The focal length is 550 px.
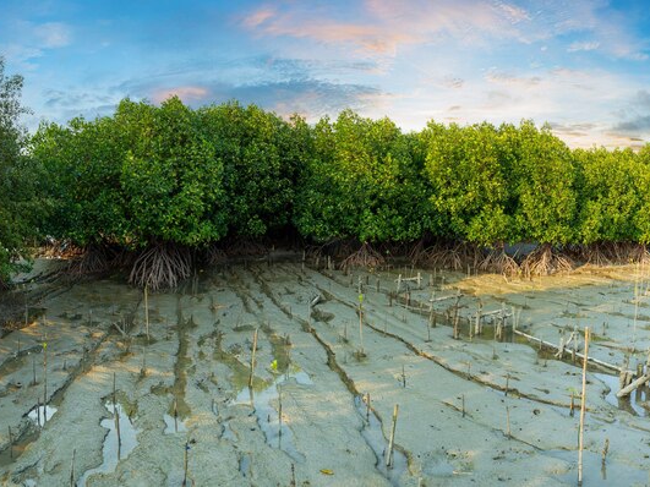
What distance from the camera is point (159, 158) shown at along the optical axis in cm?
1880

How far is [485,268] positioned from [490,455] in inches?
659

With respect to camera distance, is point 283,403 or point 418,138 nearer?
point 283,403

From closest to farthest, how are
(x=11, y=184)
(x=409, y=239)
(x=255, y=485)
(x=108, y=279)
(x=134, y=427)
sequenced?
(x=255, y=485) < (x=134, y=427) < (x=11, y=184) < (x=108, y=279) < (x=409, y=239)

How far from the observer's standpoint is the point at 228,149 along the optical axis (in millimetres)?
21716

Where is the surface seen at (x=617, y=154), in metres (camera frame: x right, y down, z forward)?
(15.60, -4.73, 29.37)

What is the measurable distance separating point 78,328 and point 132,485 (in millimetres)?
7979

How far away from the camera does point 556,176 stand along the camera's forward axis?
23202 millimetres

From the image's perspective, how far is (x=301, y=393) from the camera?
10720mm

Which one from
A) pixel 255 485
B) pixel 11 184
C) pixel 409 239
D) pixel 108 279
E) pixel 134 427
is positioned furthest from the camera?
pixel 409 239

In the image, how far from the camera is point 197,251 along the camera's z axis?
80.5 ft

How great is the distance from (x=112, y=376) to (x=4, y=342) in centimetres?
361

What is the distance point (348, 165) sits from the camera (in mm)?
23059

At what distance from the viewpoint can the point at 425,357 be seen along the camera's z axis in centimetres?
1274

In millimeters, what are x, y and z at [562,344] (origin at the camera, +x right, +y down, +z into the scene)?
(5442, 2314, 12630)

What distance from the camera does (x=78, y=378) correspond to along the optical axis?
11228 mm

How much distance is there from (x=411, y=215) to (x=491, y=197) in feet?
11.2

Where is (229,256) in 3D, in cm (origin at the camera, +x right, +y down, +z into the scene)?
(-446, 60, 2578)

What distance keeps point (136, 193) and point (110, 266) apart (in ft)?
17.3

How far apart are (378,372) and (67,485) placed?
6.32 metres

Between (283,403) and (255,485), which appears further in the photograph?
(283,403)

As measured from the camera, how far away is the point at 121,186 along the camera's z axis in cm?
1874

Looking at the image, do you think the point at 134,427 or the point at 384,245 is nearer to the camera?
the point at 134,427
